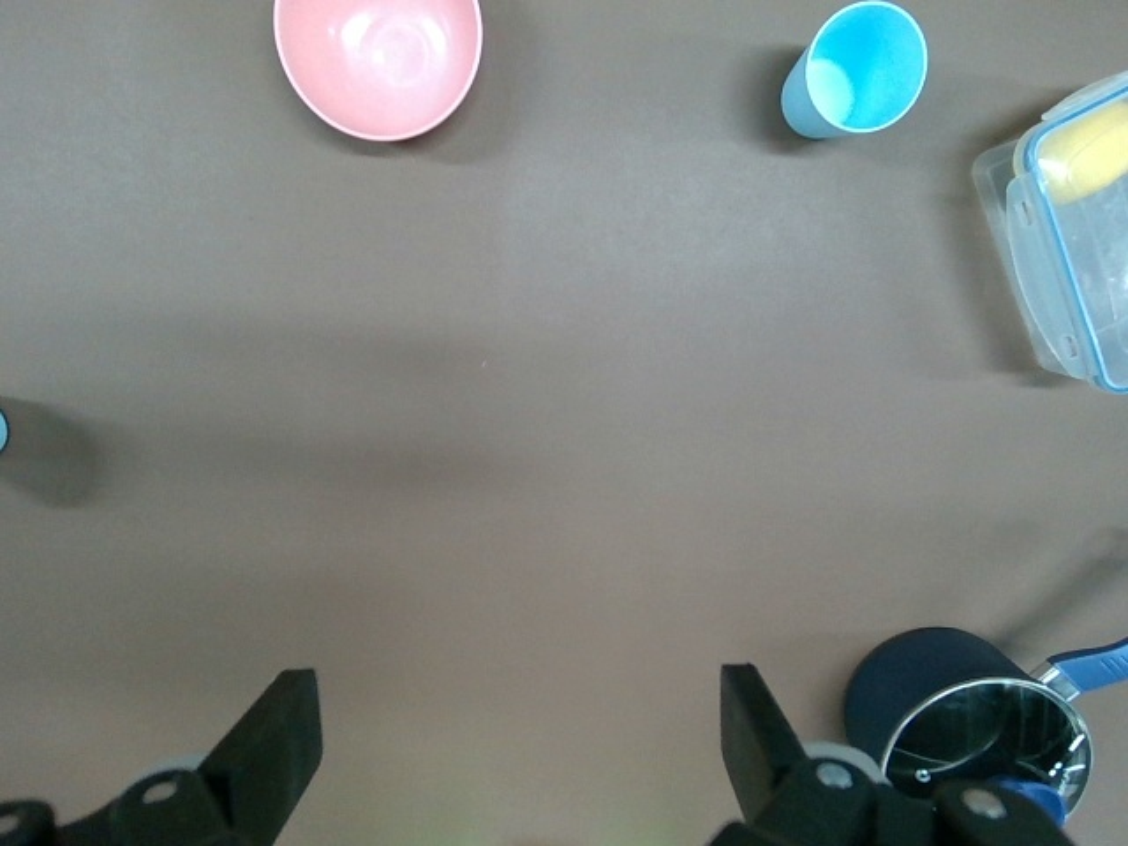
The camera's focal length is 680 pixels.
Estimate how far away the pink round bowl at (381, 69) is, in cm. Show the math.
Physical span ≈ 12.5 cm
Opposite edges: (286, 70), (474, 70)
Span in the image = 474 - 286 = 188 px
Distance from the camera = focal length × physical span / span in the image = 680 × 12.5 / 188 = 45.2 cm
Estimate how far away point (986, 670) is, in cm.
54.2
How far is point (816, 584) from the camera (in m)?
0.591
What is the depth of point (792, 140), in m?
0.506
